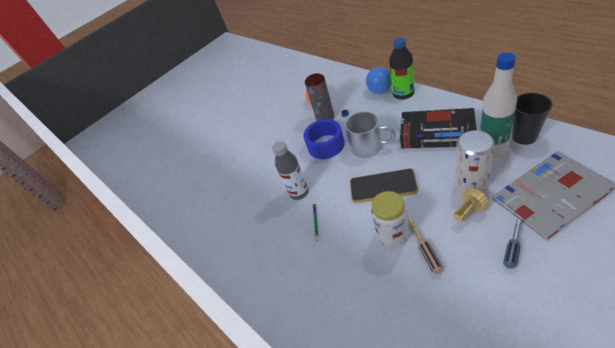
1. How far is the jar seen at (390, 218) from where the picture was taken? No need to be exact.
about 0.65 metres
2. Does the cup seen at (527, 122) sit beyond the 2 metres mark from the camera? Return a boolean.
false
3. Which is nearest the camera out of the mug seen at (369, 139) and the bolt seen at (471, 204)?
the bolt
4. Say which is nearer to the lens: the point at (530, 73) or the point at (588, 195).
the point at (588, 195)
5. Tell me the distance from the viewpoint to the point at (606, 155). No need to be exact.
about 0.73 metres
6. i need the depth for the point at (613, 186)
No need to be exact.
about 0.68 metres
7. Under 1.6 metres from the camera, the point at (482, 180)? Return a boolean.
true
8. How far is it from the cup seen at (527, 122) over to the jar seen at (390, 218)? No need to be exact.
about 0.37 metres
